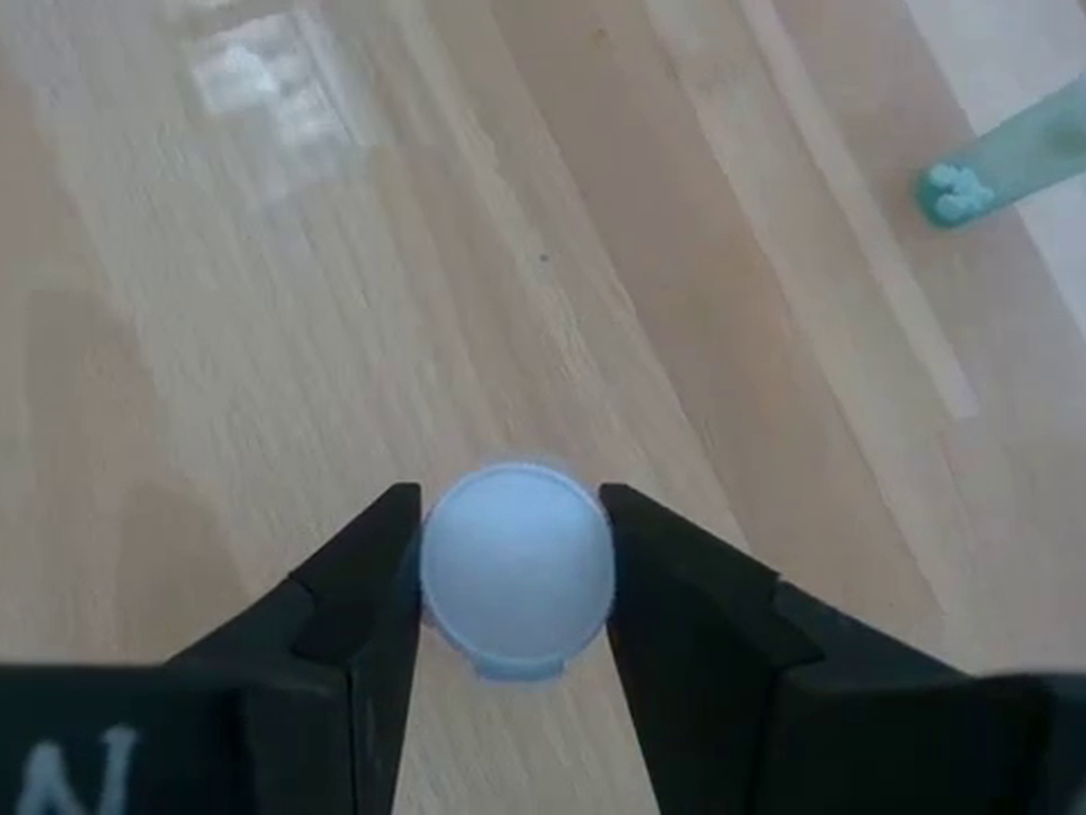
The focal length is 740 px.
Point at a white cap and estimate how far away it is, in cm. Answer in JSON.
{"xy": [516, 546], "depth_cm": 9.6}
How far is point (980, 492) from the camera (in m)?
0.226
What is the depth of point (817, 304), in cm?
23.0
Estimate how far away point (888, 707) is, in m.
0.048
